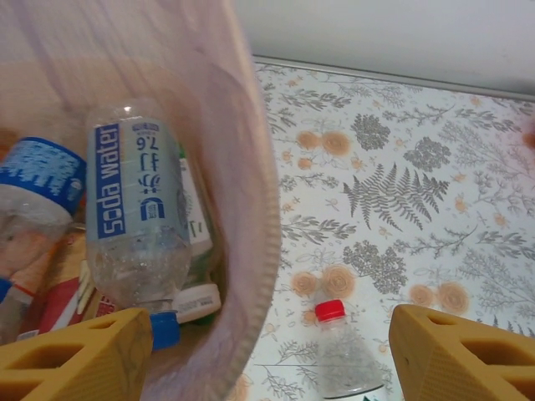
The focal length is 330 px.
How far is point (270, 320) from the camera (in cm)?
37.6
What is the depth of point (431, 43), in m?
0.511
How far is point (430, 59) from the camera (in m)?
0.539
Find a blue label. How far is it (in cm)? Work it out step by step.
Location: (39, 166)
Edge pixels: (36, 193), (57, 145)
Apparent size = sqrt((57 - 36)^2 + (193 - 145)^2) = 52 px
True size: about 3.8 cm
Depth = focal length * true size / apparent size = 330 * 3.8 / 52 = 24.1 cm
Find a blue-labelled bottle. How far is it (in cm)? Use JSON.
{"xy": [136, 220], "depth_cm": 18.4}
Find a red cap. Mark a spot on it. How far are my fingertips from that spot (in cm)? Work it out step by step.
Where the fingertips would meet: at (270, 323), depth: about 9.3 cm
Red cap: at (331, 309), depth: about 35.2 cm
Ahead = object depth - fingertip depth = 35.2 - 9.3 = 25.9 cm
Right of the fingertips: about 7.0 cm
Down from the fingertips: about 8.2 cm
Total distance = sqrt(ahead^2 + right^2 + down^2) = sqrt(25.9^2 + 7.0^2 + 8.2^2) = 28.1 cm
